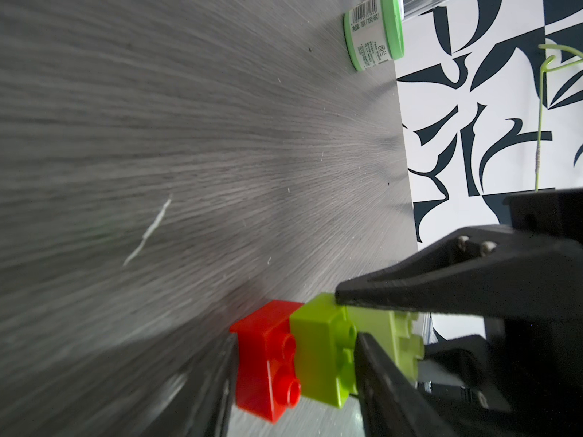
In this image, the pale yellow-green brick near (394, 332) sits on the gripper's right.
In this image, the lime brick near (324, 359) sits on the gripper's right.
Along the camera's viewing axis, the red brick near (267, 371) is 9 cm out.
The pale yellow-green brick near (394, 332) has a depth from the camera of 9 cm.
